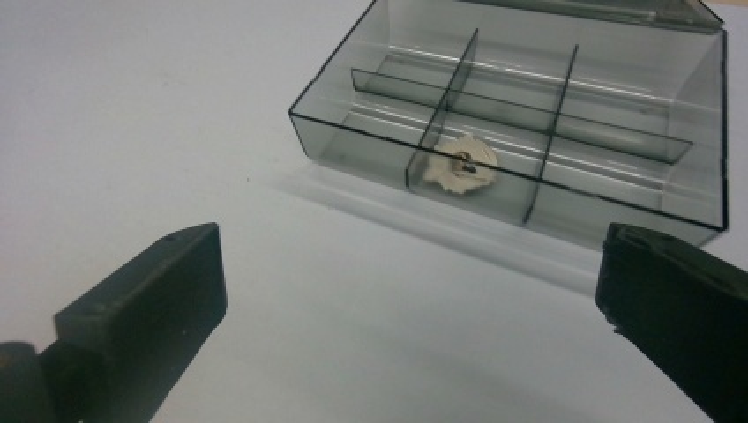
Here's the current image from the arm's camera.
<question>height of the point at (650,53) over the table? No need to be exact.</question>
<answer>~28 millimeters</answer>
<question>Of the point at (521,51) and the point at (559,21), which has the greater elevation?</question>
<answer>The point at (559,21)</answer>
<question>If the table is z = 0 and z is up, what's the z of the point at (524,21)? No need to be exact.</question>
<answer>~34 millimeters</answer>
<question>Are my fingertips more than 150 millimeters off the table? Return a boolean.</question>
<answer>False</answer>
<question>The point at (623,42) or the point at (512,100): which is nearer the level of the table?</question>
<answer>The point at (512,100)</answer>
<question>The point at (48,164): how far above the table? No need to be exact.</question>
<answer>~0 millimeters</answer>
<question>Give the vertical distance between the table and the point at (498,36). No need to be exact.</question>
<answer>~23 millimeters</answer>
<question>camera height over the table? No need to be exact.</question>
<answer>~169 millimeters</answer>
